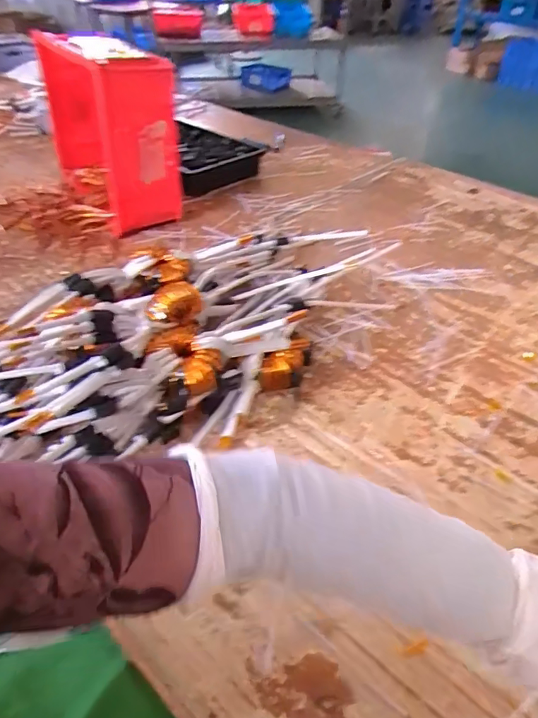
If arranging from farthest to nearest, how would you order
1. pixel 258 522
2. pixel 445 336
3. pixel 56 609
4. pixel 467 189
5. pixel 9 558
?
pixel 467 189, pixel 445 336, pixel 258 522, pixel 56 609, pixel 9 558

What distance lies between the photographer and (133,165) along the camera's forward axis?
94.8 cm

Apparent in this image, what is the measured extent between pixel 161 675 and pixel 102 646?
0.304ft

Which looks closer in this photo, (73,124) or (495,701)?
(495,701)

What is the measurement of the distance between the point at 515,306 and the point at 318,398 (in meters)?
0.416

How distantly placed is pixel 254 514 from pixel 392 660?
0.264 meters

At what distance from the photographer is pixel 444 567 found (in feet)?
0.911

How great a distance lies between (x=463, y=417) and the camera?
2.090 feet

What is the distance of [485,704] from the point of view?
0.405m

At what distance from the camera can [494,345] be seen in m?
0.746

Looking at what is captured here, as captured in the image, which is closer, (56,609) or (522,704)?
(56,609)

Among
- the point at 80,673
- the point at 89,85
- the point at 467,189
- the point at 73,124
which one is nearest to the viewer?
the point at 80,673

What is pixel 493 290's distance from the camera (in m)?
0.863

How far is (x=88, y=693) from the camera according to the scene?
17.59 inches

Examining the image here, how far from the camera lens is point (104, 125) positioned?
967 millimetres

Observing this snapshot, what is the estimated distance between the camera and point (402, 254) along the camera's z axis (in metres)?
0.924

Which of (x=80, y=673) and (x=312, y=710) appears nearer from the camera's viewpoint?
(x=312, y=710)

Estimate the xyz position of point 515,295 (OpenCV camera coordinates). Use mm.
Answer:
(424, -110, 851)

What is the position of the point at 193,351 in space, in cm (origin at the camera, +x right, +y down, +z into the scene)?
(-9.0, -0.9, 58.7)

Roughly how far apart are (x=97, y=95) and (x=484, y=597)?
0.959m

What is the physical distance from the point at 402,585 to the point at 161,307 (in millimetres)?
435

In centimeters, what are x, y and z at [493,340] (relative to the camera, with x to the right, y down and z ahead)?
(34.2, -2.8, 75.3)

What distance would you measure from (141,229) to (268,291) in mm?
359
